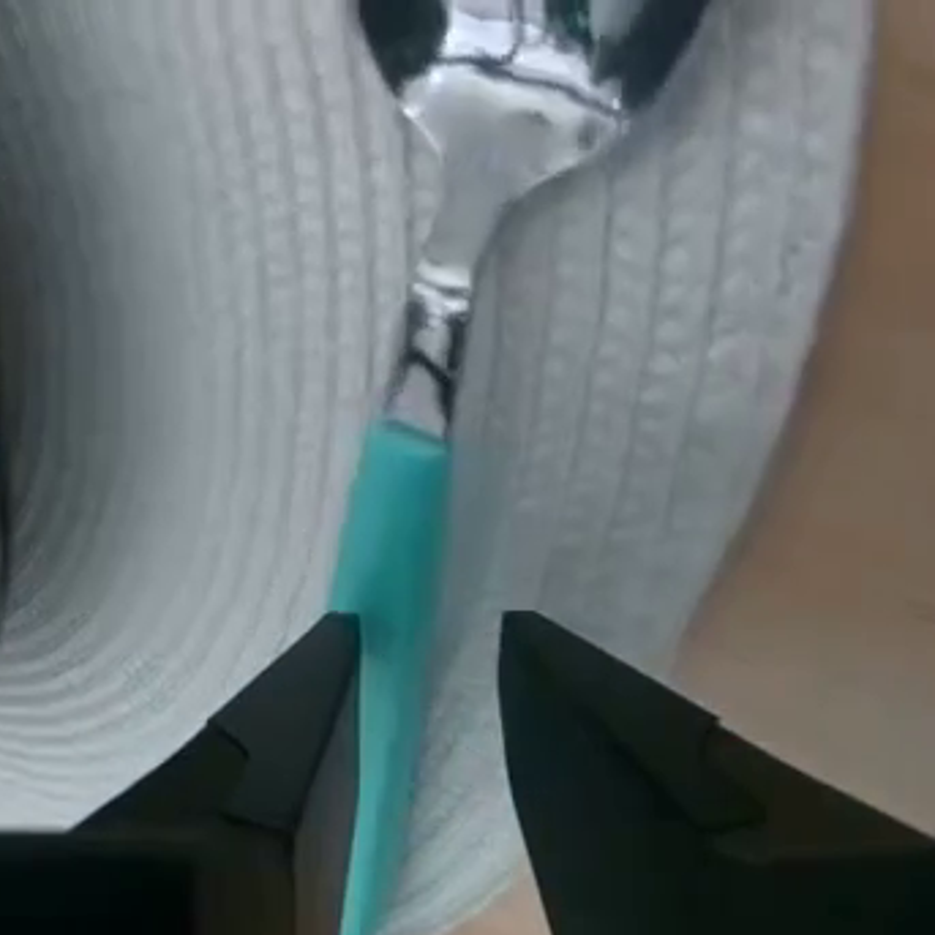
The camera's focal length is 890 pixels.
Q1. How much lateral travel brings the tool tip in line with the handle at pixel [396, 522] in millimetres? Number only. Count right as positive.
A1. -4

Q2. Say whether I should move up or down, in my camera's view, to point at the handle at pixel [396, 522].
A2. up

